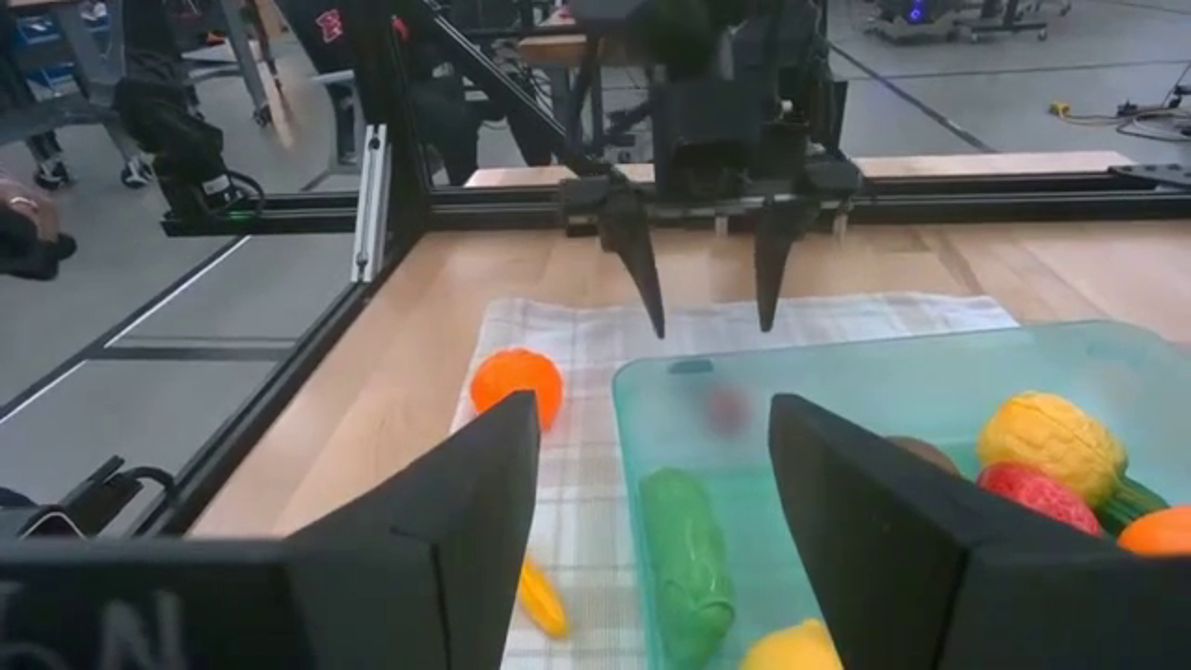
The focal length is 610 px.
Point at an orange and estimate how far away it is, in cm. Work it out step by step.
Location: (514, 371)
Edges: (476, 372), (561, 398)
Size in pixels = √((561 - 476)² + (398 - 372)²) = 89 px
Real size ≈ 5.1 cm
Distance = focal length · real size / size in pixels = 610 · 5.1 / 89 = 35.0 cm
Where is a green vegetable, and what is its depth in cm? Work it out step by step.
Location: (683, 536)
Edges: (654, 572), (726, 562)
Size in pixels = √((726 - 654)² + (572 - 562)²) = 73 px
Real size ≈ 2.9 cm
Distance = focal length · real size / size in pixels = 610 · 2.9 / 73 = 24.2 cm
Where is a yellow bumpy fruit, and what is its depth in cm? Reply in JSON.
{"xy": [1039, 434], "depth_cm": 26.5}
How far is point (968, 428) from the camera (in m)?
0.309
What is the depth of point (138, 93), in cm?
57.0
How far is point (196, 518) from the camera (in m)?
0.322
